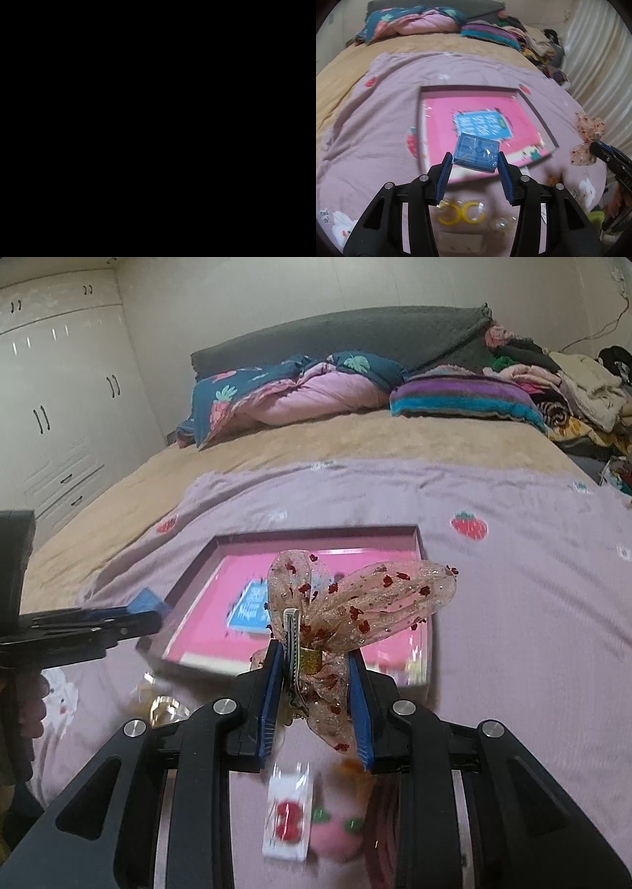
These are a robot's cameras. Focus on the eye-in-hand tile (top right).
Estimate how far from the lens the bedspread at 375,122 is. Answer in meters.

~0.20 m

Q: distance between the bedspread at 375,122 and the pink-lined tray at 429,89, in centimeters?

~15 cm

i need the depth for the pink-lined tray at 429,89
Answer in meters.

~0.28 m

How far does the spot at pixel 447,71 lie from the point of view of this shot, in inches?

~15 in

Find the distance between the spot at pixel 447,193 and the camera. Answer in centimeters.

~17 cm

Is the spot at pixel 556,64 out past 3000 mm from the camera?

no

